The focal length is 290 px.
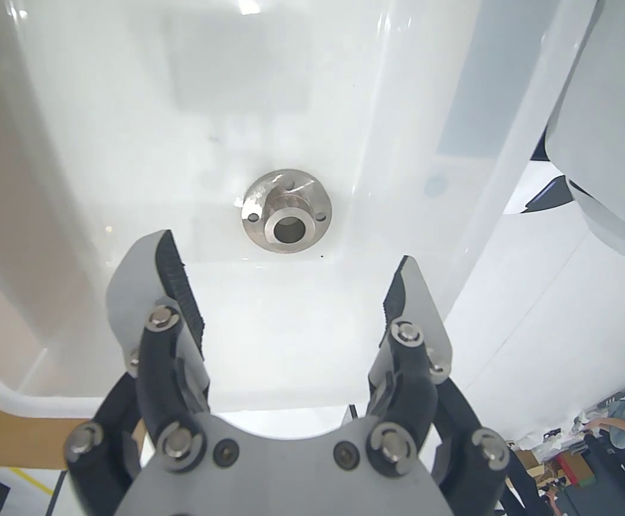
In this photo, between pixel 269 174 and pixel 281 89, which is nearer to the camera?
pixel 281 89

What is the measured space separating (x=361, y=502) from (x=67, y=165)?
19.2cm

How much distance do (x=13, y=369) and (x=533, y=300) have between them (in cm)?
173.1

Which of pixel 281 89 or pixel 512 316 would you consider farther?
pixel 512 316

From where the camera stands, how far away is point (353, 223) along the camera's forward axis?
185 millimetres

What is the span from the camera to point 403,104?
0.428ft

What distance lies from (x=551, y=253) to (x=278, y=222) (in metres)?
1.444

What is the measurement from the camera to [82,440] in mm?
61

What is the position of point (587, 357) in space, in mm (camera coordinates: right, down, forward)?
(1790, 643, 1870)

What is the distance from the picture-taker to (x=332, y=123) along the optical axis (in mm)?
152

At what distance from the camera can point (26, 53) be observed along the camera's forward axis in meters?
0.106

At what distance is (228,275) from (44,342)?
4.28 inches

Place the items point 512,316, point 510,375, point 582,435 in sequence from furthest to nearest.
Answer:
point 582,435 > point 510,375 > point 512,316

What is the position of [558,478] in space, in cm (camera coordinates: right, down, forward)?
(336.0, 300.2, 378.3)

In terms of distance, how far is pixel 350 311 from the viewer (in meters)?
0.178

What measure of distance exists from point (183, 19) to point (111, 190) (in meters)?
0.097

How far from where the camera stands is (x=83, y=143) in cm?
13.4

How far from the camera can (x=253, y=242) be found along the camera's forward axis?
179mm

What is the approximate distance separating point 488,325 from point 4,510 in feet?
16.918

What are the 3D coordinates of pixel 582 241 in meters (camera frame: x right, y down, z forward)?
(1.130, -0.069, 1.217)

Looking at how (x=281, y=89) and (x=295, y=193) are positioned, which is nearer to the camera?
(x=281, y=89)

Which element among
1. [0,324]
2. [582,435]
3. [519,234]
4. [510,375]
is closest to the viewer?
[0,324]

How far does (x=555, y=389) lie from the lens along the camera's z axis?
2.144 m
